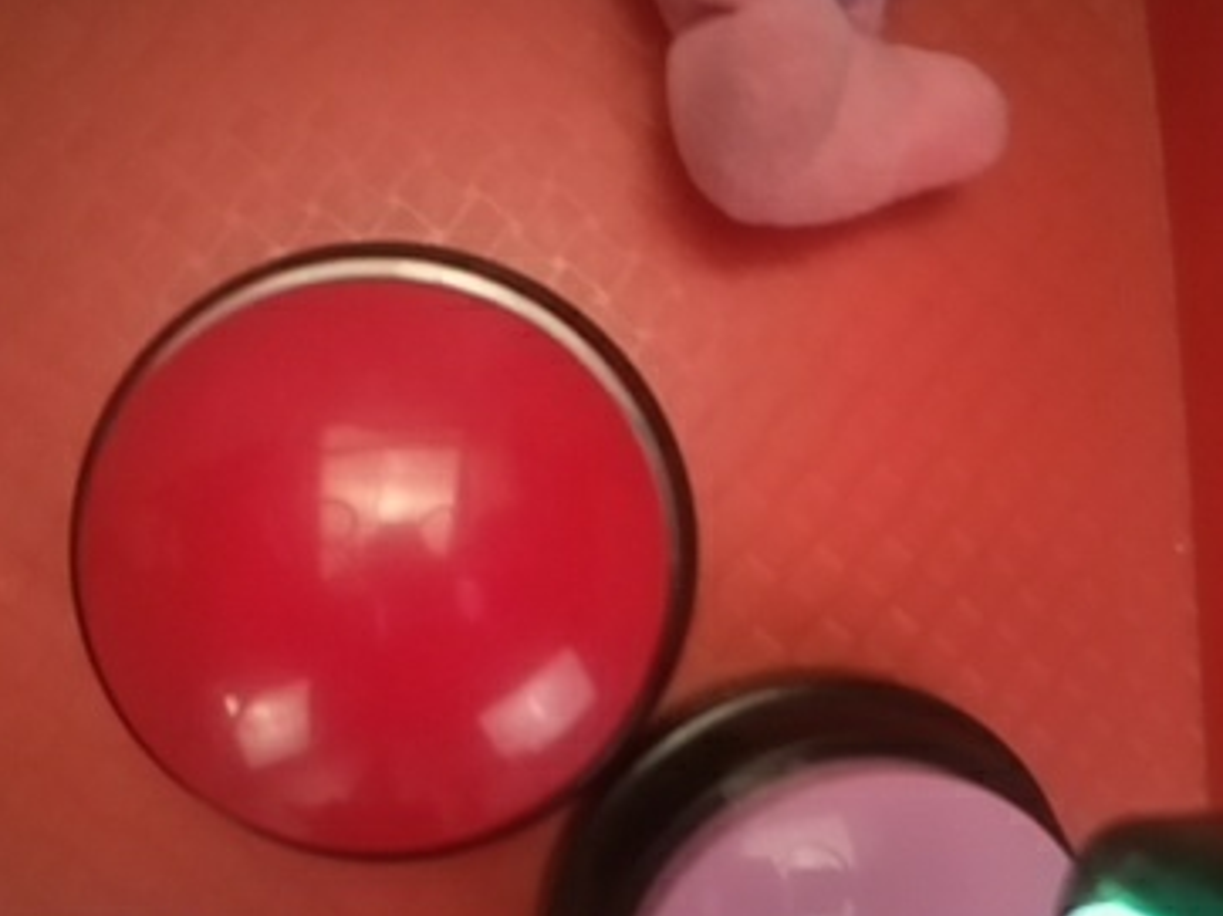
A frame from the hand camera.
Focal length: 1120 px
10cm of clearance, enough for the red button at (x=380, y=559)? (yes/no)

yes

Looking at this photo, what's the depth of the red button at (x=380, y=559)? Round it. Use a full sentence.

Seen from the camera, the red button at (x=380, y=559) lies at a depth of 13cm.

